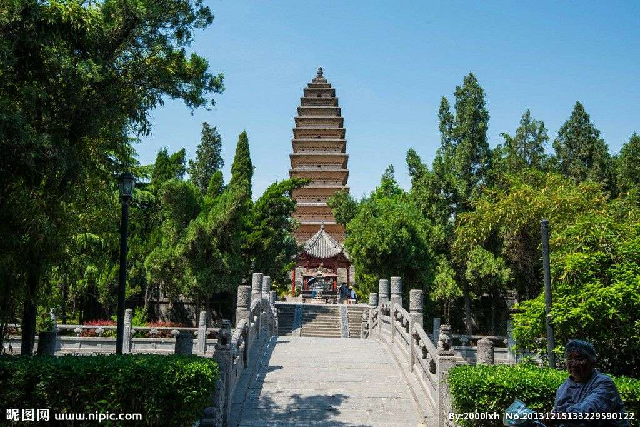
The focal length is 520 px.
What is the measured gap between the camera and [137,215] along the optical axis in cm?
2320

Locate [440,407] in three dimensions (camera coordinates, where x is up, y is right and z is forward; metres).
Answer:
(-2.52, 1.57, 6.76)

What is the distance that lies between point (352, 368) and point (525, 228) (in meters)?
10.1

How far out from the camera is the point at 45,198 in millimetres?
6570

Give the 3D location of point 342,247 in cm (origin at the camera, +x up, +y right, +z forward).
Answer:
(-170, 110, 2575)

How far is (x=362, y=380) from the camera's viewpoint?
864cm

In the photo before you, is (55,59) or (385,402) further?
(385,402)

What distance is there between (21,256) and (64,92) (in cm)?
212

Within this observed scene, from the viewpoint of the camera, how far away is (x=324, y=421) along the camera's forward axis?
686 cm

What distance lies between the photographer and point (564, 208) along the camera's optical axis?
15414 mm

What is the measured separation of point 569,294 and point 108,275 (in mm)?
16689

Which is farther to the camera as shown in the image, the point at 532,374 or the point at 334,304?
the point at 334,304

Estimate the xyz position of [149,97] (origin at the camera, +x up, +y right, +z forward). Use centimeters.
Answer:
(175, -257, 782)

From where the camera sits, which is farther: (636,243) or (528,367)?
(636,243)

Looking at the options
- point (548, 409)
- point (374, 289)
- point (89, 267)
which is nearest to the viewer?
point (548, 409)

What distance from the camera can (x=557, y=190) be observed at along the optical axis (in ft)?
52.4

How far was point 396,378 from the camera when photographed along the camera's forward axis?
8789 millimetres

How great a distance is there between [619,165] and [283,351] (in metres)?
18.0

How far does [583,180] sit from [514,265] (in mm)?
6796

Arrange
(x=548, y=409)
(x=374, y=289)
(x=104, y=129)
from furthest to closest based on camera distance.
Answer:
(x=374, y=289) > (x=104, y=129) > (x=548, y=409)

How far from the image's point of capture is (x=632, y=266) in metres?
7.20

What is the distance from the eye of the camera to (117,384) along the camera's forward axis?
16.9 feet

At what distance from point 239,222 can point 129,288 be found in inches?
205
